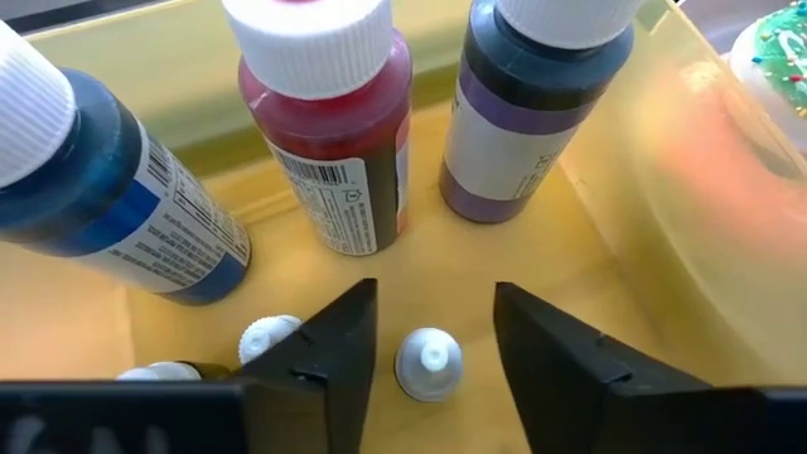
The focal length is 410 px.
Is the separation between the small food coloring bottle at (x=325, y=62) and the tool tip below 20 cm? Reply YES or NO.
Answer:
YES.
